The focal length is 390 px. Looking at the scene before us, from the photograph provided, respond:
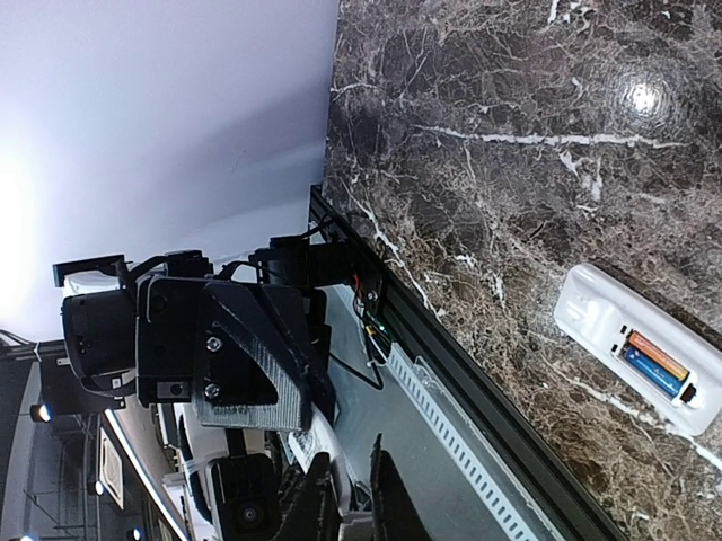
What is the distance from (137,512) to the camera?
3.322 m

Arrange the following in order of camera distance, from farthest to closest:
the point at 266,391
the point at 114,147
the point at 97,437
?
1. the point at 97,437
2. the point at 114,147
3. the point at 266,391

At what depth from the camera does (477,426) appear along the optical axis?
34.9 cm

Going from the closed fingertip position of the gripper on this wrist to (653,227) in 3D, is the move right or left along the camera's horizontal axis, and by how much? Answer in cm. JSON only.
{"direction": "right", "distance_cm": 17.7}

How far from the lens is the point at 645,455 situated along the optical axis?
0.598 ft

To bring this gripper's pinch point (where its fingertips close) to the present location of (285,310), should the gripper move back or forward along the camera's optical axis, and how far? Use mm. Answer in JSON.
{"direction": "forward", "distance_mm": 64}

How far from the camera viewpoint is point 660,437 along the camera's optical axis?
173 millimetres

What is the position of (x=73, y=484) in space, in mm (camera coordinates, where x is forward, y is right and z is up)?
(2803, -2802, -2153)

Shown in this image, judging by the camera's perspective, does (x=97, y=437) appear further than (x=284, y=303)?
Yes

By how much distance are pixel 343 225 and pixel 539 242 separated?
0.371m

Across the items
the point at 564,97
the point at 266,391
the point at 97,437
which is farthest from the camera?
the point at 97,437

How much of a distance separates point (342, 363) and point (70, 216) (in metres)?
0.562

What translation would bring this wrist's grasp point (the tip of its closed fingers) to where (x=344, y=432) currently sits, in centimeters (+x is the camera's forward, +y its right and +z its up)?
(62.4, -1.2, -26.5)

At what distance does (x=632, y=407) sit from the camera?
0.196m

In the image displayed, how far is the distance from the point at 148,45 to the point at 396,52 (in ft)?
1.287

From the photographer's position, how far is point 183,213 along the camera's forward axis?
0.644m

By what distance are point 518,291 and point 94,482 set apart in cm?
450.8

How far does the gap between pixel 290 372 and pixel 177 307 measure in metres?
0.072

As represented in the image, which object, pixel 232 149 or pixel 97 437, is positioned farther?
pixel 97 437

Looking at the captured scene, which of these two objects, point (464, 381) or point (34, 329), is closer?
point (464, 381)

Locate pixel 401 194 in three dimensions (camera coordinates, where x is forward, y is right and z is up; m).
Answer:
(0.436, 0.058, 0.089)

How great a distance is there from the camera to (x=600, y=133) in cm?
19.9

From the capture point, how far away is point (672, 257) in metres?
0.167

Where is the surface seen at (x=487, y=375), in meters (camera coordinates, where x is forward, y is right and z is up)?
(0.333, 0.127, -0.096)

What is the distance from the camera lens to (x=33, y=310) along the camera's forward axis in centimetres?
60.2

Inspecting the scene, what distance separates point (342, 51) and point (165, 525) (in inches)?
195.32

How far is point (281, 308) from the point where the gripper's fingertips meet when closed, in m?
0.080
